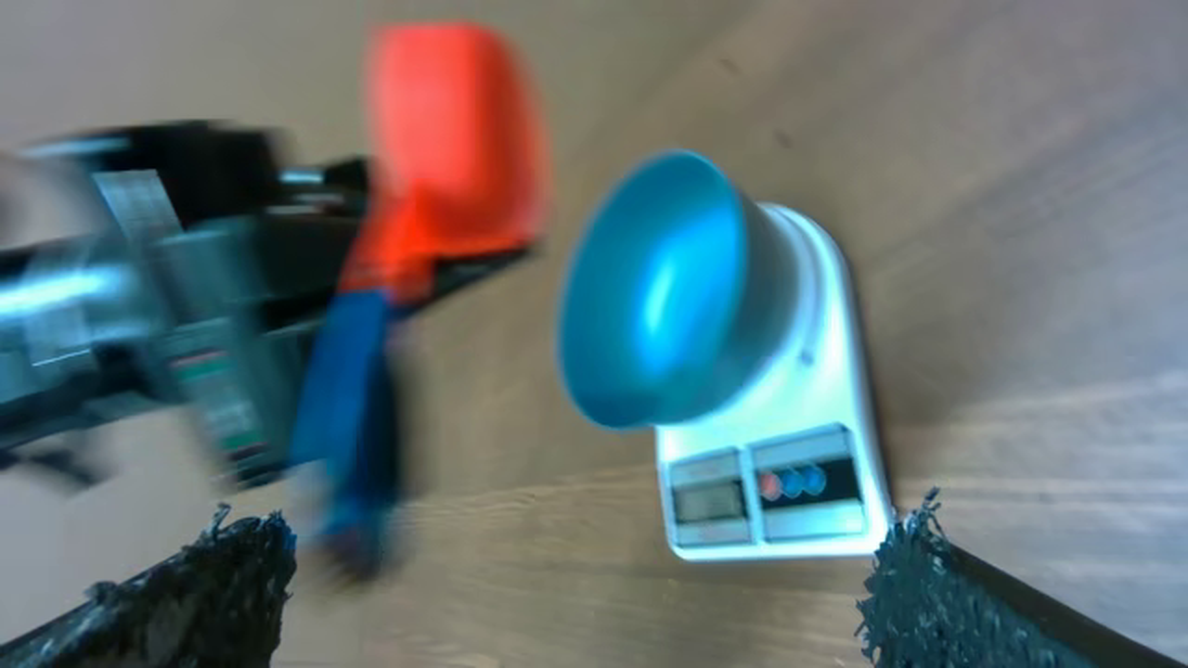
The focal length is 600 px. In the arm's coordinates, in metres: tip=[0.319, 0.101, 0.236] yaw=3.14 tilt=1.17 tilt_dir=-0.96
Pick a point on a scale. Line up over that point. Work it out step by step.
Scale: pixel (773, 483)
Spot straight below the gripper: (1114, 586)
Offset right in the picture ≈ -0.137 m
Offset up in the picture ≈ 0.057 m
Picture right, in the arm's axes = (cos(yaw), sin(yaw)) = (cos(3.14), sin(3.14)) = (-1.000, 0.002)
Picture up, in the arm's axes = (-sin(yaw), cos(yaw)) = (-0.002, -1.000)
Move = offset right × picture right + offset up × picture up = -0.137 × (-1.000, 0.002) + 0.057 × (-0.002, -1.000) = (0.137, -0.057) m
Target = tip + move = (0.319, 0.101) + (0.137, -0.057) = (0.456, 0.044) m
Length of the move = √(0.137² + (-0.057)²) = 0.148 m
Lined up before moving (within 0.02 m)? 0.148 ≥ 0.02, so no
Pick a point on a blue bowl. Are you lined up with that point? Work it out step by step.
Blue bowl: pixel (671, 321)
Spot straight below the gripper: (1114, 586)
Offset right in the picture ≈ -0.190 m
Offset up in the picture ≈ 0.174 m
Picture right, in the arm's axes = (cos(yaw), sin(yaw)) = (cos(3.14), sin(3.14)) = (-1.000, 0.002)
Picture up, in the arm's axes = (-sin(yaw), cos(yaw)) = (-0.002, -1.000)
Move = offset right × picture right + offset up × picture up = -0.190 × (-1.000, 0.002) + 0.174 × (-0.002, -1.000) = (0.190, -0.174) m
Target = tip + move = (0.319, 0.101) + (0.190, -0.174) = (0.509, -0.073) m
Length of the move = √(0.190² + (-0.174)²) = 0.258 m
Lined up (within 0.02 m)? 0.258 ≥ 0.02, so no
